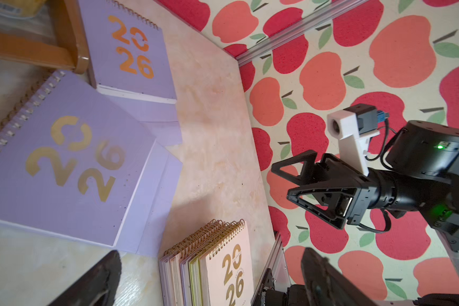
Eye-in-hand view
1. What's the approach-axis offset to the lilac cover seen at column 10, row 196 from the fingertips?
(a) 25.1 centimetres (b) 6.2 centimetres (c) 12.5 centimetres (d) 50.6 centimetres
b
2. What lateral offset separates the lilac cover seen at column 10, row 196 from the gripper's fingertips?
(a) right 17.3 centimetres (b) left 17.3 centimetres
b
